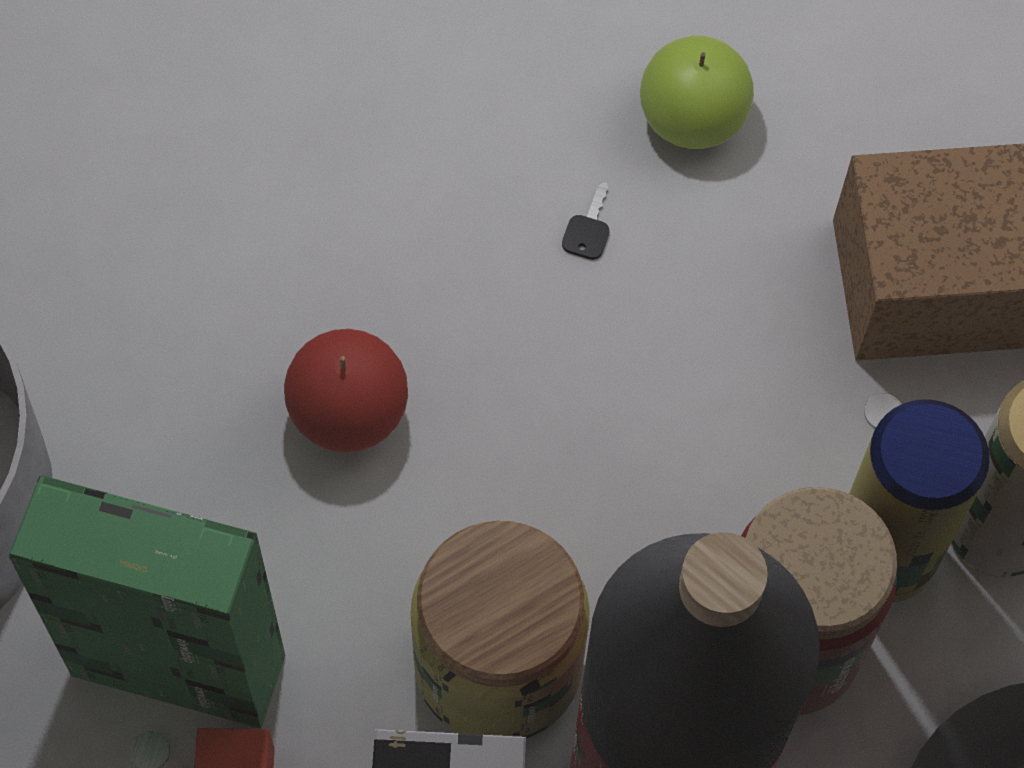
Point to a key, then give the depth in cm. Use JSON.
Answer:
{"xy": [588, 230], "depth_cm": 123.7}

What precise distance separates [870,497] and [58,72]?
19.91 inches

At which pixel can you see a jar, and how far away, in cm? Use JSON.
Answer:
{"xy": [499, 630], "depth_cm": 104.6}

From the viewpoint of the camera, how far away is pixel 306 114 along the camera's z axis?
4.153 ft

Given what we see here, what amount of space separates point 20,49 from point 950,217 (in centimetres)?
50.5

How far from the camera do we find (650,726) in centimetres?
88.7

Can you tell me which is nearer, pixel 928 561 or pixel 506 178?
pixel 928 561

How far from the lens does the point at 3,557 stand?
111.1 centimetres

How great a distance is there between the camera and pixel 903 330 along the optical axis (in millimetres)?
1182

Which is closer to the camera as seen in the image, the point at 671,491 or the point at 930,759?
the point at 930,759

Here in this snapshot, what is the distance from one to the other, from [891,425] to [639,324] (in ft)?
0.663

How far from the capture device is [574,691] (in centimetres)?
111.8

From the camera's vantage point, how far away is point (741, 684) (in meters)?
0.868

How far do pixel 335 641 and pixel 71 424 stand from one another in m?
0.177

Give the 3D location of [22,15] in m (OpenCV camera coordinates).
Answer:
(-0.267, -0.201, 1.288)

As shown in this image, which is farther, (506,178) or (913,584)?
(506,178)

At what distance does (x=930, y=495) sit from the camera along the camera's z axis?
103.8cm

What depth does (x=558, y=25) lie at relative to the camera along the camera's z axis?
50.84 inches

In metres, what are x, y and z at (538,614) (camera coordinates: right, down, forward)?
(0.012, 0.102, 1.049)
